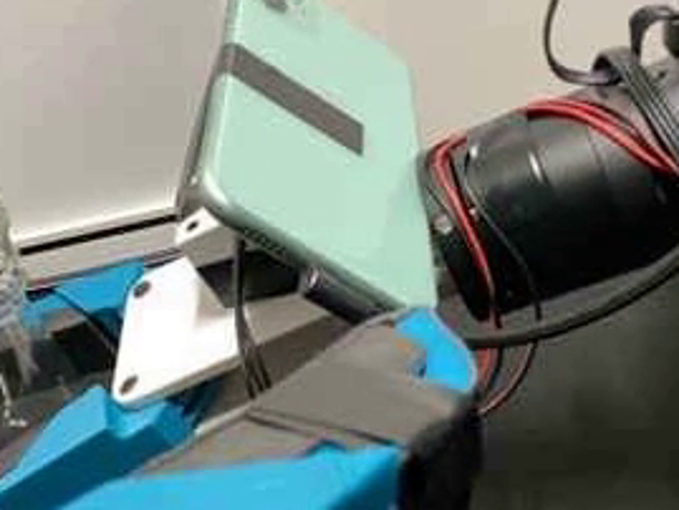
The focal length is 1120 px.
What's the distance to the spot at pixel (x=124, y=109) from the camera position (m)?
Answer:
0.631
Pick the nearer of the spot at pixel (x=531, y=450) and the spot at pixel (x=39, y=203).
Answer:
spot at pixel (x=531, y=450)
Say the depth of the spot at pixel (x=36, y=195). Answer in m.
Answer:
0.628
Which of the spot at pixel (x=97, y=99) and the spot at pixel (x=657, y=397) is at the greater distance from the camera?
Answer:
spot at pixel (x=97, y=99)
